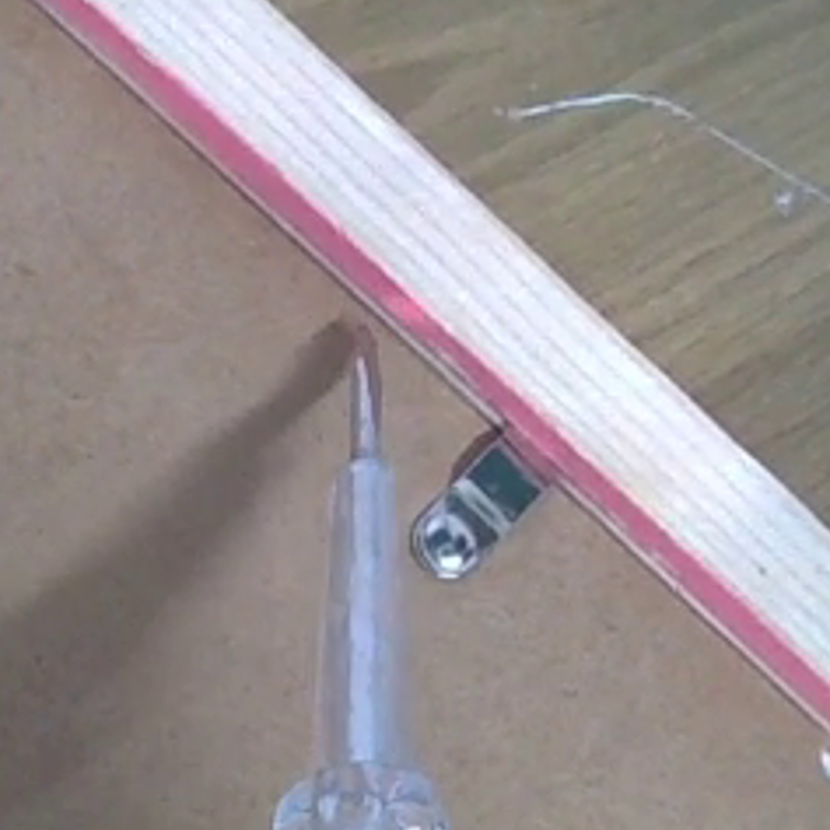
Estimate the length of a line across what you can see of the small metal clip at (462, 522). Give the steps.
Actual span ≈ 1.6 cm
Edges: (425, 570), (515, 457)
Apparent span = √((515 - 425)² + (570 - 457)²) = 144 px
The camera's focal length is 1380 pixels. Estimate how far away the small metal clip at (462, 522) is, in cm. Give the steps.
Depth = focal length · actual span / apparent span = 1380 · 1.6 / 144 = 15.3 cm
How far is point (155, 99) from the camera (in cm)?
14.5
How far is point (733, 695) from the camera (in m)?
0.152
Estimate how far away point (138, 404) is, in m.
0.138
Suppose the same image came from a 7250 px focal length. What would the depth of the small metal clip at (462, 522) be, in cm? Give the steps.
Depth = focal length · actual span / apparent span = 7250 · 1.6 / 144 = 80.6 cm
